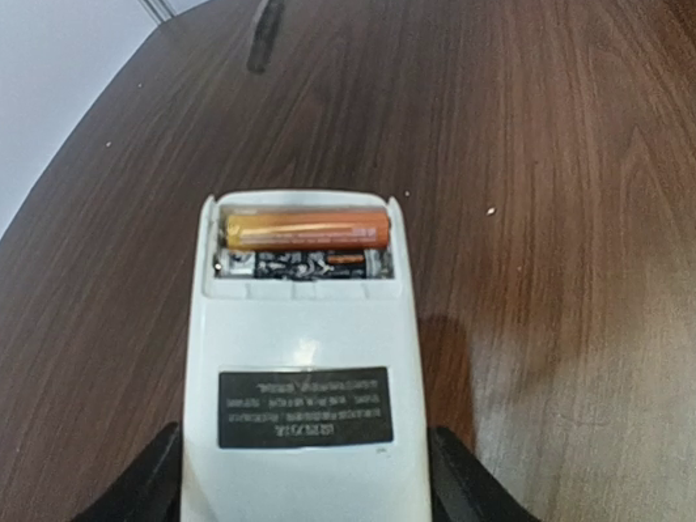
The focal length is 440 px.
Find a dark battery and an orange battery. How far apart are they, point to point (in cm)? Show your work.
Dark battery: pixel (348, 263), depth ≈ 11.2 cm
Orange battery: pixel (331, 228), depth ≈ 11.5 cm
Offset across the image ≈ 1.0 cm
Depth offset = 11.5 − 11.2 = 0.3 cm
Total distance = √(offset across the image² + depth offset²) = √(1.0² + 0.3²) = 1.0 cm
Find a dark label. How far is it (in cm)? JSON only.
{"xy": [319, 407], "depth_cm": 8.7}
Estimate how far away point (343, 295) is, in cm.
10.3
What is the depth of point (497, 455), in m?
0.12
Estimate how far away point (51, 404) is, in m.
0.24
